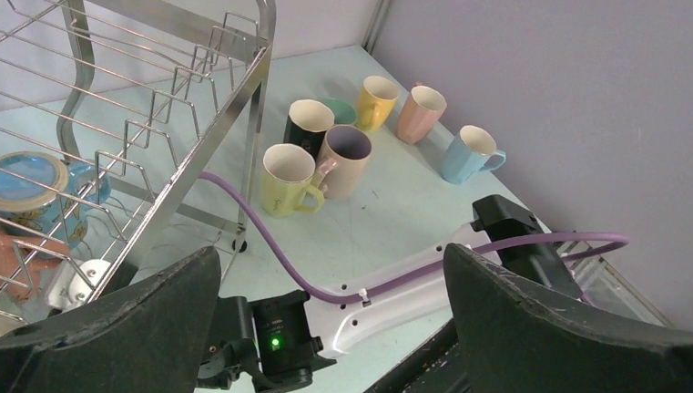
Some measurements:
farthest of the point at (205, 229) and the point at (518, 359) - the point at (205, 229)
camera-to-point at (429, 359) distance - 60.8 centimetres
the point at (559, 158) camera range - 85.4 centimetres
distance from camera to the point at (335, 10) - 97.0 centimetres
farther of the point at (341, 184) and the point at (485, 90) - the point at (485, 90)
